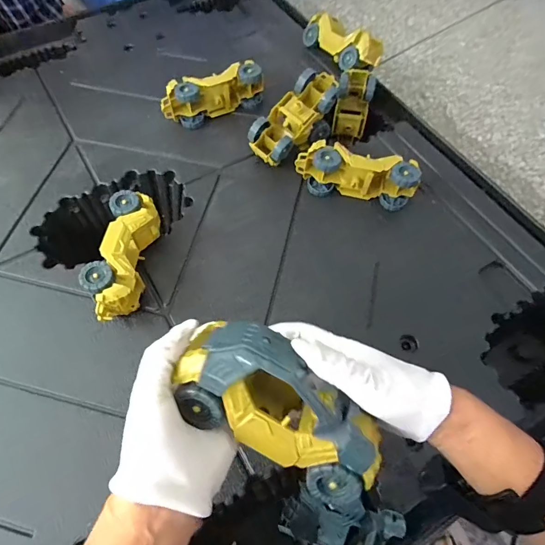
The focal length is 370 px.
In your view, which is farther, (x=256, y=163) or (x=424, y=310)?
(x=256, y=163)

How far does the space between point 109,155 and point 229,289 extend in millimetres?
311

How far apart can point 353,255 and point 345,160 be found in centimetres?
13.8

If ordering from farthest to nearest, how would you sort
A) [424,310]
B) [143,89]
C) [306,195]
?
[143,89] > [306,195] > [424,310]

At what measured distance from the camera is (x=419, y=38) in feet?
3.206

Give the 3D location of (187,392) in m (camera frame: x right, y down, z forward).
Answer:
(-0.060, 0.084, 0.253)

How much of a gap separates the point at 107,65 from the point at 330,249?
551mm

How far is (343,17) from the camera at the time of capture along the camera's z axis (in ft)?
3.341

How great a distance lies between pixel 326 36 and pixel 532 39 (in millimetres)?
595

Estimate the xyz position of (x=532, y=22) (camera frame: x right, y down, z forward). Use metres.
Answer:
(0.642, -0.615, 0.970)

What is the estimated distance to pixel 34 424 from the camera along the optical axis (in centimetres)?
39.7

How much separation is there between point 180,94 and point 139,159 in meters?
0.119

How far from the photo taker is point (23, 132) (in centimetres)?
61.4

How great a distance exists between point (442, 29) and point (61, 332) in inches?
44.06

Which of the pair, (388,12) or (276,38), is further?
(388,12)

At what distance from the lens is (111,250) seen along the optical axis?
449 mm

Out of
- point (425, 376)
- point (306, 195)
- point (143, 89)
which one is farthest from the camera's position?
point (143, 89)

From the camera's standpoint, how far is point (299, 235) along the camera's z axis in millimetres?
538

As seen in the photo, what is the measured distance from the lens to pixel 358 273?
0.515 meters

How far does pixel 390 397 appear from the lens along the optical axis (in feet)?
0.845

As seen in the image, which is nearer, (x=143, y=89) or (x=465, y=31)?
(x=143, y=89)

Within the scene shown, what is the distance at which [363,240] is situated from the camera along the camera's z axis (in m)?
0.552

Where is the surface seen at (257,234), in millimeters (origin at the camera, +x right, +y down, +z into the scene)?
(-22, -54, 539)
